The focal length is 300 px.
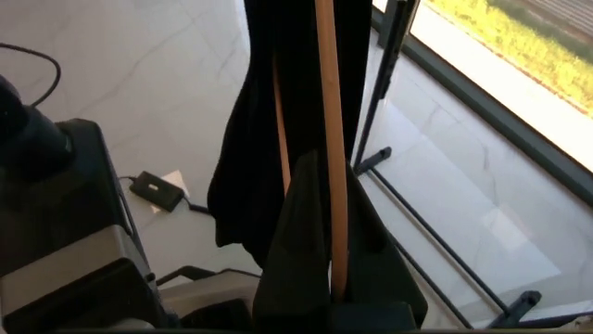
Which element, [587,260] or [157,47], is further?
[157,47]

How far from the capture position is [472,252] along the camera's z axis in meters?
0.884

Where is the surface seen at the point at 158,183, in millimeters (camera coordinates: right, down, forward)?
(-479, 59, 1066)

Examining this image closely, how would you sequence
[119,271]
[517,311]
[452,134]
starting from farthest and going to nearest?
[452,134], [517,311], [119,271]

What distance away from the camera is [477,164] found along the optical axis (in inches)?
40.25

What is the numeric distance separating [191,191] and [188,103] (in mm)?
408

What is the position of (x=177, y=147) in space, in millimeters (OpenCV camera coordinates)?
(-443, -75, 1142)

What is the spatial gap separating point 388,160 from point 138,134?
963 millimetres

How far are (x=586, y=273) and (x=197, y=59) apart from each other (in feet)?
5.166

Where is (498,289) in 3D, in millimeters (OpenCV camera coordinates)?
(573, 344, 826)

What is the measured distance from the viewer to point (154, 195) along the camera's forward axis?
104.5 cm

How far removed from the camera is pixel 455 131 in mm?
1096

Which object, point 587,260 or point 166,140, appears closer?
point 587,260

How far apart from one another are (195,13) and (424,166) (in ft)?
4.467

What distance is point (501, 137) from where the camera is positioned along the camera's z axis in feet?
3.482

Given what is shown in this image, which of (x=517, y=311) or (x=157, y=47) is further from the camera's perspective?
(x=157, y=47)

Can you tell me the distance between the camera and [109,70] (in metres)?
1.381

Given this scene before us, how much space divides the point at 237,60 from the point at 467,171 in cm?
103.4

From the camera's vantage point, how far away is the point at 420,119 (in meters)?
1.141

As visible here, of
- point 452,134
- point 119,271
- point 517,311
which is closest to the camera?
point 119,271

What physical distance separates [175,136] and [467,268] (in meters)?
1.090

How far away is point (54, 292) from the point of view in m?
0.327

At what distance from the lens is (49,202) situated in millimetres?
376
